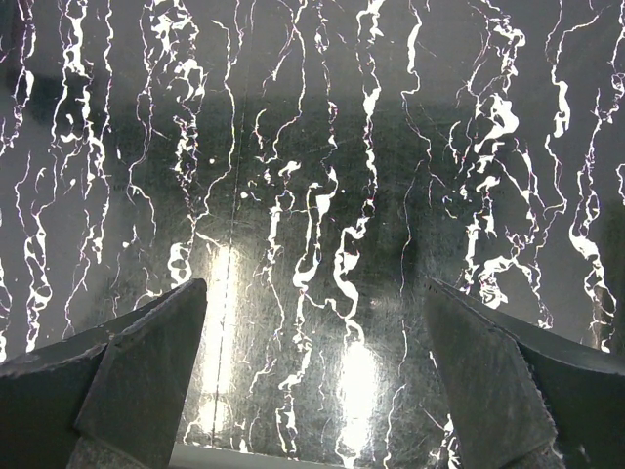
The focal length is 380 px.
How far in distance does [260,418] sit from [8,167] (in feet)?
1.25

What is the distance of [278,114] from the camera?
382 mm

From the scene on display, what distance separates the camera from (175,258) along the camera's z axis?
1.281ft

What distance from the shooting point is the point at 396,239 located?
36.7 centimetres

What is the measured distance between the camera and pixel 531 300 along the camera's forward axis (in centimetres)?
35.3

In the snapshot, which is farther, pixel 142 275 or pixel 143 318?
pixel 142 275

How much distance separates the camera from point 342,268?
37.2cm

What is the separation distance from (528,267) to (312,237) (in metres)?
0.20

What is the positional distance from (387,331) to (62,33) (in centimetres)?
46.4

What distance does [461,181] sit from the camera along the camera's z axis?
36.2 centimetres

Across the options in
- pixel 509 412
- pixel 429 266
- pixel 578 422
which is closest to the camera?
pixel 578 422

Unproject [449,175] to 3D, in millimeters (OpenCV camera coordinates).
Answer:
(127, -60, 363)

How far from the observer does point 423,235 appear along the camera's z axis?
365 mm

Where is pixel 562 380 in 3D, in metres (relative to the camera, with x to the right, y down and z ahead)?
(0.043, 0.024, 0.065)

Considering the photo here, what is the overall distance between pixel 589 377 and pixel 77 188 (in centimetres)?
46.1

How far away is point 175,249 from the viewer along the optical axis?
1.282 feet

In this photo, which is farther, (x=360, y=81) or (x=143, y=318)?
(x=360, y=81)
